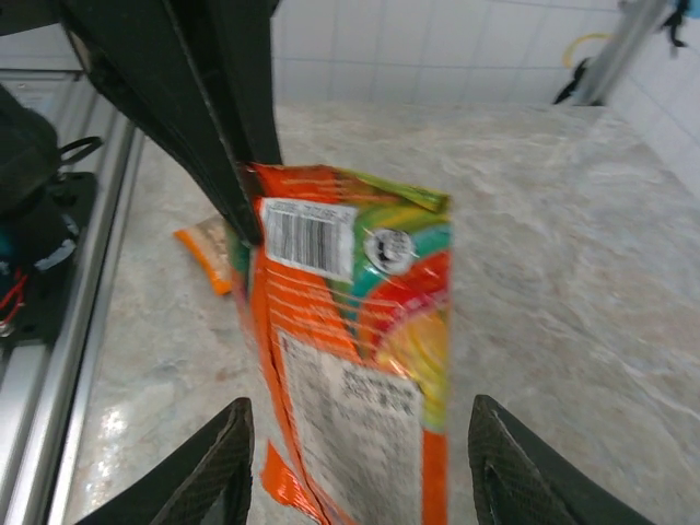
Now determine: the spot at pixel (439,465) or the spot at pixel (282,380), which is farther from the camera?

spot at pixel (282,380)

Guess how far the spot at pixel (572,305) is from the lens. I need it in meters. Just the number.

0.429

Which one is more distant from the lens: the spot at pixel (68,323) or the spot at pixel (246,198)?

spot at pixel (68,323)

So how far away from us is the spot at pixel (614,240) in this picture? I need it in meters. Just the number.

0.497

